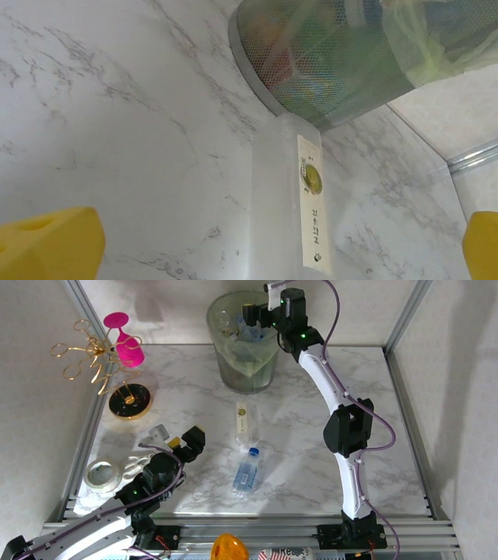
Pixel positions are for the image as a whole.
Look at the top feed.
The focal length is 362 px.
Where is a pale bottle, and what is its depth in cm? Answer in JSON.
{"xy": [293, 228], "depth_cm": 28.2}
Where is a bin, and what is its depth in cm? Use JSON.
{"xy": [355, 17], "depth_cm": 34.3}
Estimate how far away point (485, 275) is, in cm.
8.7
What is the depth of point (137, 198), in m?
0.257
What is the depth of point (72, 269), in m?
0.083
